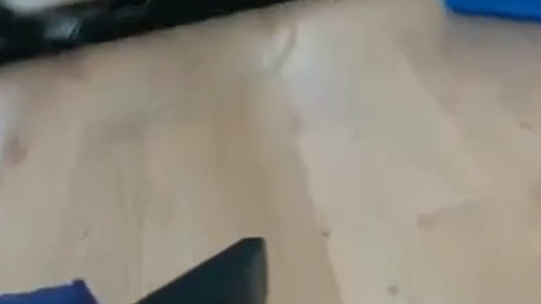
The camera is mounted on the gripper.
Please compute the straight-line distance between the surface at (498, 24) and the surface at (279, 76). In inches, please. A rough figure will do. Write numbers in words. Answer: seven inches
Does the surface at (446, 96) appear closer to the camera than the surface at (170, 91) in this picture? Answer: yep
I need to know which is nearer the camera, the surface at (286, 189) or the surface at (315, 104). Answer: the surface at (286, 189)
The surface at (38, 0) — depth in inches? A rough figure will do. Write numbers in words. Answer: twenty-four inches
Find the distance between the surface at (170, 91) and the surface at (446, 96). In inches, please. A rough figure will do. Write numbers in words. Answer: eight inches
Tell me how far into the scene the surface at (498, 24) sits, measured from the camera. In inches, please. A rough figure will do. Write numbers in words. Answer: seventeen inches
